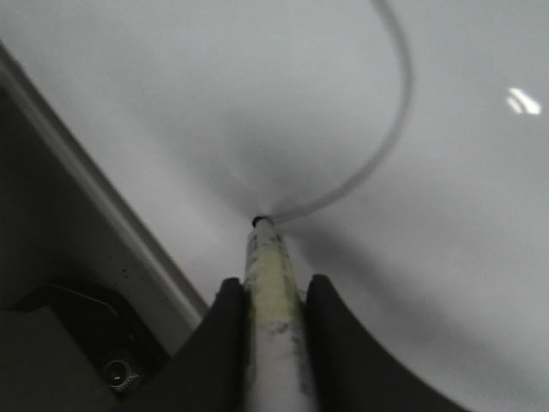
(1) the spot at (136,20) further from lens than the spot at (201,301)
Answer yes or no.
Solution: no
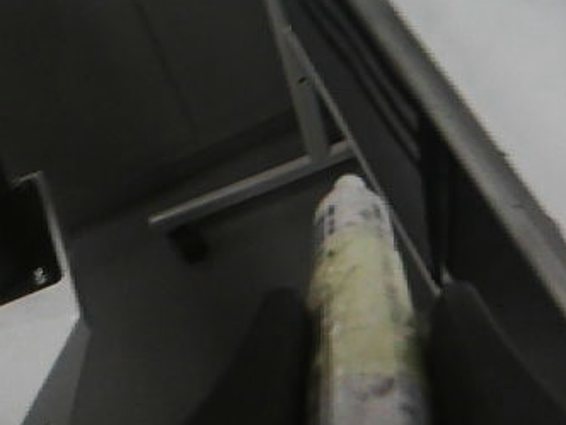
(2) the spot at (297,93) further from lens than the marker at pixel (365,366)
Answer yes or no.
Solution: yes
